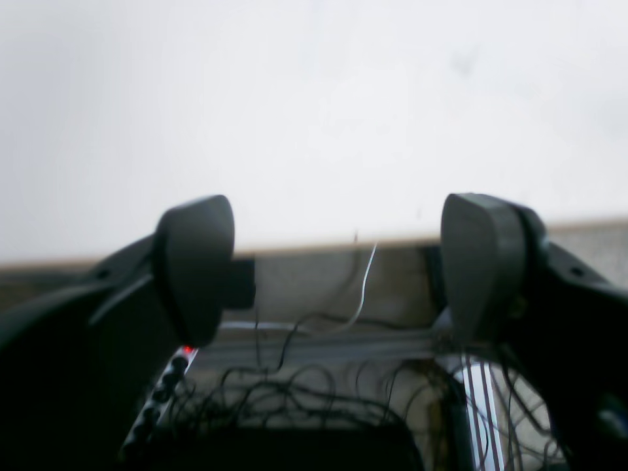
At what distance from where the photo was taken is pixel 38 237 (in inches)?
9.80

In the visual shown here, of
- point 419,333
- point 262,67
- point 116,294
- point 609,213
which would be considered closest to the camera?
point 116,294

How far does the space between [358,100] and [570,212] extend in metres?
0.136

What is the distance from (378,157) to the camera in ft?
0.678

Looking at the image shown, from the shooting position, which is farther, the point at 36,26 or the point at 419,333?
the point at 419,333

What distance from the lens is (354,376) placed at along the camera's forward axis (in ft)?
2.903

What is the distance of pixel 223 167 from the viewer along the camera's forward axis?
0.751 feet

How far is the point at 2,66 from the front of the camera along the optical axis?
0.971 ft

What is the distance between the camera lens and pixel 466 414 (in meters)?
0.763

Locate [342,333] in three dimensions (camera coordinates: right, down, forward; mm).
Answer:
(74, 250, 898)

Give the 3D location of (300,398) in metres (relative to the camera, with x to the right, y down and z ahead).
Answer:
(-0.032, 0.414, 0.903)

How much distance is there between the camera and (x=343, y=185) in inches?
8.17

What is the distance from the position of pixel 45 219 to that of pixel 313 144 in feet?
0.609

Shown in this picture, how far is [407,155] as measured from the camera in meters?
0.203

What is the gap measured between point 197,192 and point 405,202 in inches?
4.99

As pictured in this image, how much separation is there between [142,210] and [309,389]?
78.8cm

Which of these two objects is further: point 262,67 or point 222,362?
point 222,362

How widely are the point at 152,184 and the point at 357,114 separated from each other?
0.451 ft

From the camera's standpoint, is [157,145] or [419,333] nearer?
[157,145]

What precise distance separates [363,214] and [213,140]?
0.110 m

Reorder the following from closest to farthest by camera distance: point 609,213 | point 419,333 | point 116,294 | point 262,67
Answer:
1. point 116,294
2. point 609,213
3. point 262,67
4. point 419,333

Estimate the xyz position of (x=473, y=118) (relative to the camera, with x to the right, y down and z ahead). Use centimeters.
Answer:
(9.3, -6.8, 19.9)

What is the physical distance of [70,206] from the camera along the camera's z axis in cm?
24.9
